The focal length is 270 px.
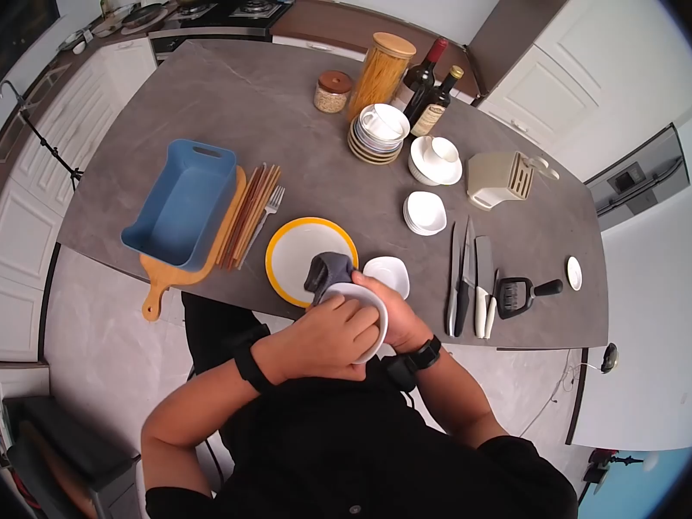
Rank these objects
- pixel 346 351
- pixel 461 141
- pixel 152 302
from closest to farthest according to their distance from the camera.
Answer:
pixel 346 351 → pixel 152 302 → pixel 461 141

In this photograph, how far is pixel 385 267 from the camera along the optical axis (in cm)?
53.6

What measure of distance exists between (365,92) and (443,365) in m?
0.604

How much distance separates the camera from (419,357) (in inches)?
14.57

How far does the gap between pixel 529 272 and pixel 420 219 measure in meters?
0.430

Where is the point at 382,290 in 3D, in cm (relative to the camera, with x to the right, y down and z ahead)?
(4.8, 4.0, 34.4)

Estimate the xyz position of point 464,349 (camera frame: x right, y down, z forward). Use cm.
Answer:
(73.8, 56.5, 146.9)

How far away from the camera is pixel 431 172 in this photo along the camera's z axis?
0.570m

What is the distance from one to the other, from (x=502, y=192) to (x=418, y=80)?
37.2 centimetres

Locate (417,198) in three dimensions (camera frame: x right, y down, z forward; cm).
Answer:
(16.2, -13.7, 57.4)

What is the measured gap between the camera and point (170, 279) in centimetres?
45.0

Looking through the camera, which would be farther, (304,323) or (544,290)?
(544,290)

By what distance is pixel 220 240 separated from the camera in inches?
19.35

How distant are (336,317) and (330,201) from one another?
13.04 inches

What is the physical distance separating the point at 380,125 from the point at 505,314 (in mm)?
566

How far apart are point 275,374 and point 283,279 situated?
0.218 metres

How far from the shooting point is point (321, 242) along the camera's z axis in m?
0.509

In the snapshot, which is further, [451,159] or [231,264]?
[451,159]

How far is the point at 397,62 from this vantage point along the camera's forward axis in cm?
44.9

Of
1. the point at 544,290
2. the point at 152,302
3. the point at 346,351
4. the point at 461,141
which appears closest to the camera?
the point at 346,351

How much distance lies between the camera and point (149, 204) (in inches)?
16.27

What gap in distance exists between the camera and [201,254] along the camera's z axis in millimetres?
427
